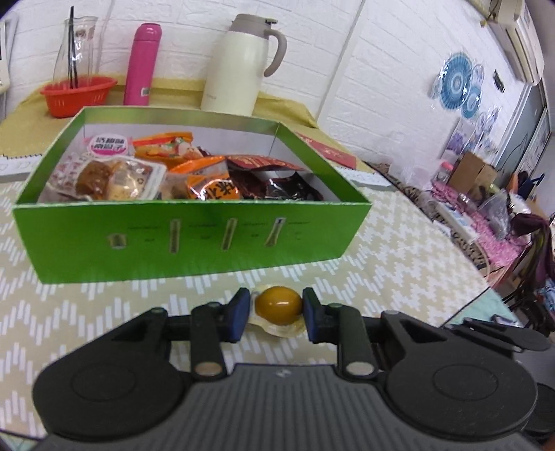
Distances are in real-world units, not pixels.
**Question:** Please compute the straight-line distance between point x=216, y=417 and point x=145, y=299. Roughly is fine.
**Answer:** 0.14 meters.

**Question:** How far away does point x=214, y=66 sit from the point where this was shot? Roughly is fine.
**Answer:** 0.49 meters.

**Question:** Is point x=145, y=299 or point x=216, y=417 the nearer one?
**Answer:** Point x=216, y=417.

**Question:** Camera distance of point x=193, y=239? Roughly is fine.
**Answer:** 0.16 meters.

